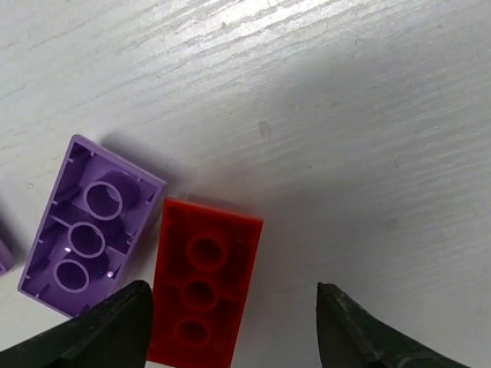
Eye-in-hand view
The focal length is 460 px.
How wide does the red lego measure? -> 1.3 inches.
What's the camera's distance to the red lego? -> 6.0 inches.
